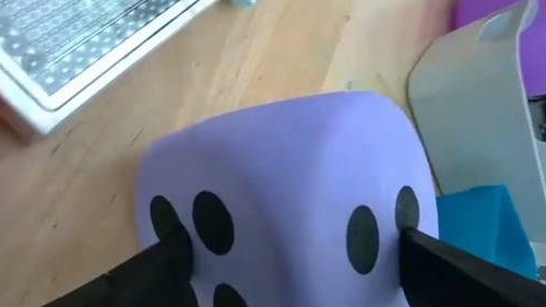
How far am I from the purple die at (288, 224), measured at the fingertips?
Roughly 0.034 meters.
